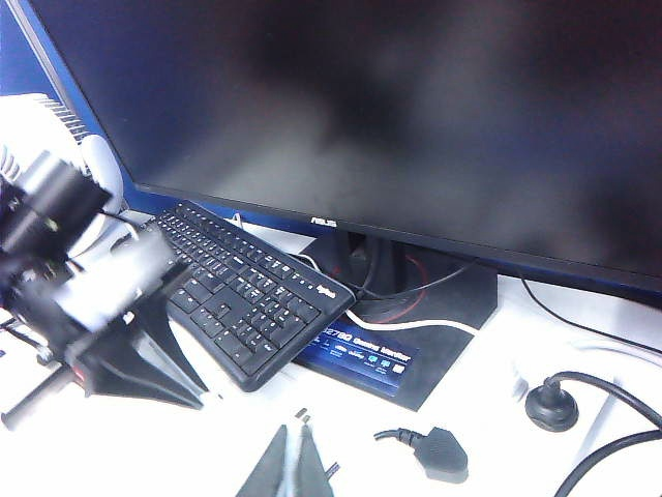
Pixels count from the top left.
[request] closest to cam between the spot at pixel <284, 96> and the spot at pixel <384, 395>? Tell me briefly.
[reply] That would be the spot at pixel <284, 96>.
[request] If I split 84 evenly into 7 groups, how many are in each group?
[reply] 12 in each
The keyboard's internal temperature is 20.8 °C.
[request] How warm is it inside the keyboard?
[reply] The keyboard's internal temperature is 20.8 °C.
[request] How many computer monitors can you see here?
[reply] One
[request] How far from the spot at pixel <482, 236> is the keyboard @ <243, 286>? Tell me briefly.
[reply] Close to 0.311 metres.
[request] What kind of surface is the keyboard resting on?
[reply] A white desk or tabletop
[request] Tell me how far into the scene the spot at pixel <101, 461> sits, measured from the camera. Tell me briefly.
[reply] About 0.456 metres from the camera.
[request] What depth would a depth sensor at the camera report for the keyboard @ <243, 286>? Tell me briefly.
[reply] The camera is 0.566 metres from the keyboard @ <243, 286>.
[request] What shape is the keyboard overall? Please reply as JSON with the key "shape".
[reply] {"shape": "rectangular"}
